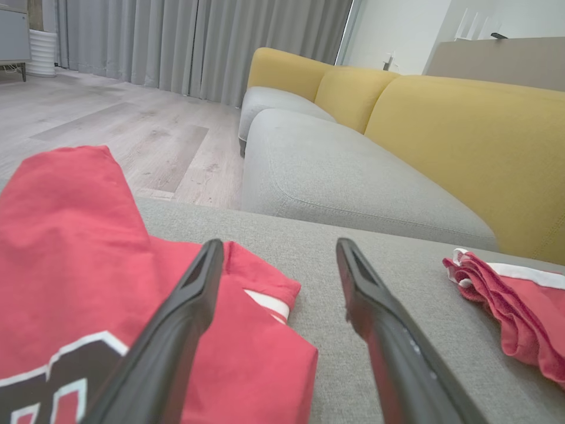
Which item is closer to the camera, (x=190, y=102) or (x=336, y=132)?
(x=336, y=132)

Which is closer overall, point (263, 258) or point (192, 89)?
point (263, 258)

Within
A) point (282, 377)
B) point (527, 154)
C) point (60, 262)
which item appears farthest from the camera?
point (527, 154)

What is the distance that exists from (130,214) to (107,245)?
0.087 feet

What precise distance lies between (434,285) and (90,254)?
0.303 metres

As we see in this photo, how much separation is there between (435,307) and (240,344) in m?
0.203

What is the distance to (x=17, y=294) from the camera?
106 millimetres

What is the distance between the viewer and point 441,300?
0.275 metres

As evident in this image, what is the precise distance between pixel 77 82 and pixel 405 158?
9.212 feet

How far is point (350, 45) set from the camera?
290.3 centimetres

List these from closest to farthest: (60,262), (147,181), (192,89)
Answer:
(60,262) < (147,181) < (192,89)

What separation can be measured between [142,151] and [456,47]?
1666mm

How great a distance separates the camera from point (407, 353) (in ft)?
0.212

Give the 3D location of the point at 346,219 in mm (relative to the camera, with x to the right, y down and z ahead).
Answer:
(123, 15, 556)

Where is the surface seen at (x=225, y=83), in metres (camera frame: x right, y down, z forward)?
(-0.635, -1.432, 3.258)

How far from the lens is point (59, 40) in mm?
2855

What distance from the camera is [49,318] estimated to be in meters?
0.099

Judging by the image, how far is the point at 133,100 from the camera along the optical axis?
2401mm

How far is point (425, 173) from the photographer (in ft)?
3.332

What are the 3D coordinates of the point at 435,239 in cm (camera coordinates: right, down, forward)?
(31.8, 5.9, 59.9)

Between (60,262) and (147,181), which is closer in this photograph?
(60,262)

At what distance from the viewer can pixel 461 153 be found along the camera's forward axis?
34.72 inches

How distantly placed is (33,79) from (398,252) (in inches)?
120.82
